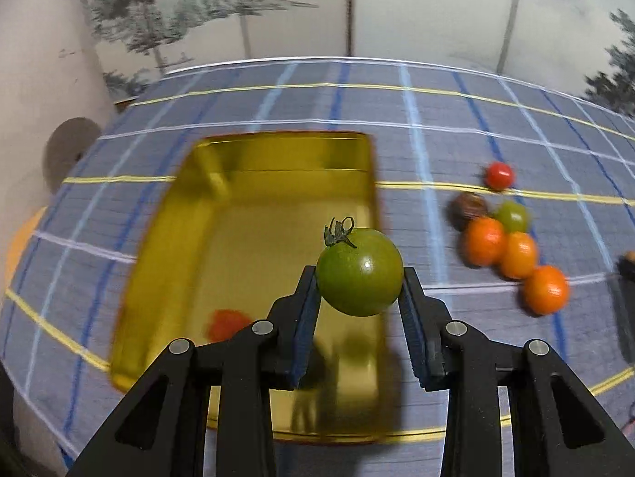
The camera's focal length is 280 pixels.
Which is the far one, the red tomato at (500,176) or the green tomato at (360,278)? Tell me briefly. The red tomato, it's more distant.
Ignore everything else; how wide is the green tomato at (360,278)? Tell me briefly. I'd estimate 3.3 centimeters.
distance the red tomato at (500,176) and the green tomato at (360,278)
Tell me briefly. 22.0 centimeters or so.
